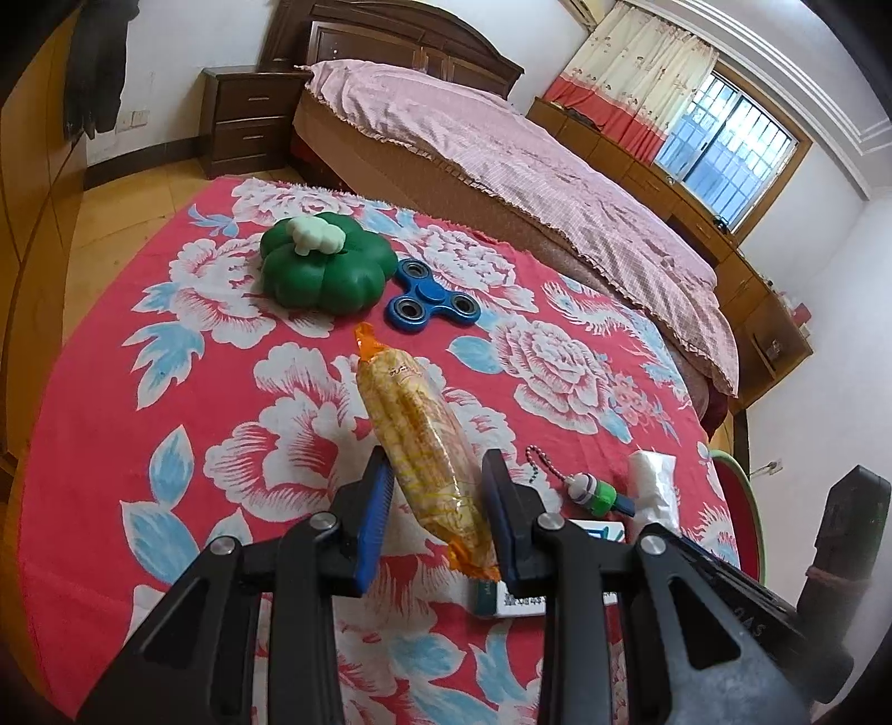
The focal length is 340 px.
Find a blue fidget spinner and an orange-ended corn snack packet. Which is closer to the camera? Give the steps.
Blue fidget spinner: pixel (433, 303), depth ≈ 23.5 cm
Orange-ended corn snack packet: pixel (420, 434), depth ≈ 10.6 cm
Depths: 10.6 < 23.5
Closer to the camera: orange-ended corn snack packet
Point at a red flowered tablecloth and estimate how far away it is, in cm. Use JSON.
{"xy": [167, 346], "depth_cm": 14.4}
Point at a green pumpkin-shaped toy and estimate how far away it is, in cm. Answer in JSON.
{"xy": [323, 267], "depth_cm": 18.7}
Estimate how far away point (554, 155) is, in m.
1.437
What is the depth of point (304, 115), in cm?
107.9
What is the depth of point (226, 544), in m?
0.062
